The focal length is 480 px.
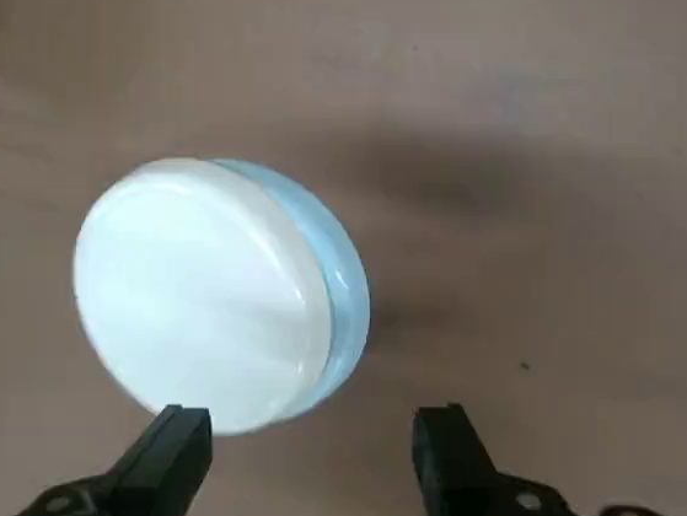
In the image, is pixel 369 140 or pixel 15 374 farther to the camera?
pixel 15 374

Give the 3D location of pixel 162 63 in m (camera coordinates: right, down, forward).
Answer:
(-0.105, -0.113, 0.277)

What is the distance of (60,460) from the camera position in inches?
15.83

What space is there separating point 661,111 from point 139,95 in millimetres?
285

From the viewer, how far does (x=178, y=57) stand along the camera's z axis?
27.3cm

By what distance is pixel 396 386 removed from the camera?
312 mm

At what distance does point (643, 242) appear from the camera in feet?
0.829

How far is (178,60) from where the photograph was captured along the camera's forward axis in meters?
0.274

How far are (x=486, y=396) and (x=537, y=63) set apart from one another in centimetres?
19.6

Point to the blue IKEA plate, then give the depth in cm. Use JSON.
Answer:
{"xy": [349, 289], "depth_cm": 27.7}

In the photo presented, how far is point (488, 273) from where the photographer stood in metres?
0.276

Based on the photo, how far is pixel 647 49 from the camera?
22.6cm

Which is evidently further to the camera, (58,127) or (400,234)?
(58,127)

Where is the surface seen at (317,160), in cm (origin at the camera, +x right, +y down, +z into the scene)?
(-1.5, -5.6, 27.6)

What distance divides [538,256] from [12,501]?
0.501 m

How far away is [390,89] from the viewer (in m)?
0.255

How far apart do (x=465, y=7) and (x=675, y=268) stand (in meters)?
0.177

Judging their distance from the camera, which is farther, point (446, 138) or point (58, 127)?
point (58, 127)
